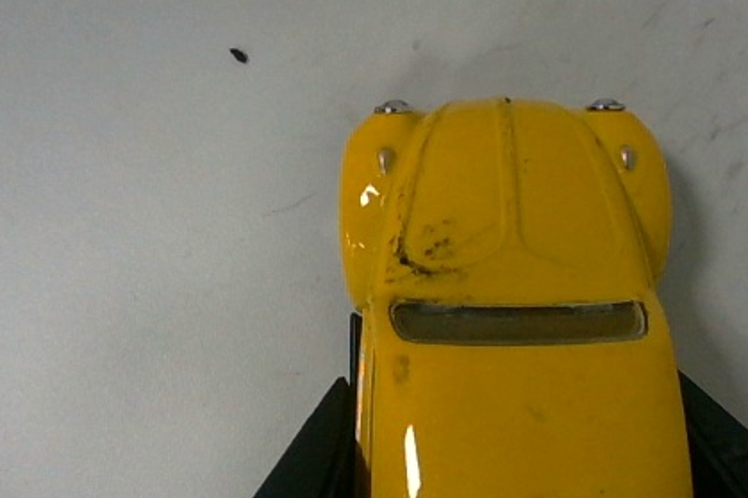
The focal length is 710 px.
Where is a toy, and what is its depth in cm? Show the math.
Location: (511, 340)
Edge pixels: (356, 382), (677, 378)
Span in the image = √((677 − 356)² + (382 − 378)²) = 321 px
Physical span ≈ 3.7 cm
Distance from the camera = focal length × physical span / span in the image = 710 × 3.7 / 321 = 8.2 cm
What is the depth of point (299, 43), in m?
0.127
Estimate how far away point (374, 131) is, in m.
0.100
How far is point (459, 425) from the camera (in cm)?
7.7
